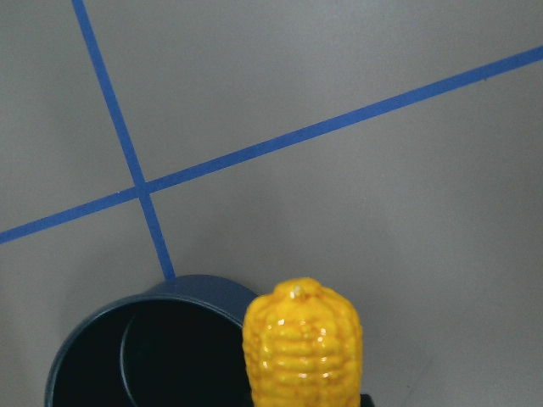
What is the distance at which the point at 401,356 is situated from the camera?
0.319 metres

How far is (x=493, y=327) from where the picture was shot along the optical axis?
0.310 m

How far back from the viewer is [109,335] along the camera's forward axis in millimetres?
325

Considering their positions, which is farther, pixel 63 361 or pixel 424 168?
pixel 424 168

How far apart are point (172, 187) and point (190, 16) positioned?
144 millimetres

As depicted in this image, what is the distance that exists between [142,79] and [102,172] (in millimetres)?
88

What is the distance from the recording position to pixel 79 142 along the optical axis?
344 millimetres

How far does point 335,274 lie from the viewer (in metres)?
0.323

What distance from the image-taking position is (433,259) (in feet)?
1.027

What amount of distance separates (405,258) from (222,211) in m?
0.154

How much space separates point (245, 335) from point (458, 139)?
0.801ft

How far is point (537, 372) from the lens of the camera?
307mm

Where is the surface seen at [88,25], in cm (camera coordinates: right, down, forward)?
(-15.9, -15.4, 33.9)

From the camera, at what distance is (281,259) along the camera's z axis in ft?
1.075

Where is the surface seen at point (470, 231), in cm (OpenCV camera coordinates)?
(15.7, 2.3, 30.8)

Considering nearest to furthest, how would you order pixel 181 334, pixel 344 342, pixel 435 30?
pixel 344 342
pixel 435 30
pixel 181 334

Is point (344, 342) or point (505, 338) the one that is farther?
point (505, 338)

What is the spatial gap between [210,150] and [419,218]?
7.07 inches

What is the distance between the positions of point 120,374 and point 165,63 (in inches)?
10.73

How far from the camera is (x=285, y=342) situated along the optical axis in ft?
0.434

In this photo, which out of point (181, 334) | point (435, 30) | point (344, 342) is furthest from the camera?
point (181, 334)

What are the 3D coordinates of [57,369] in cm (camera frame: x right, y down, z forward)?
(-14.5, 11.3, 26.4)
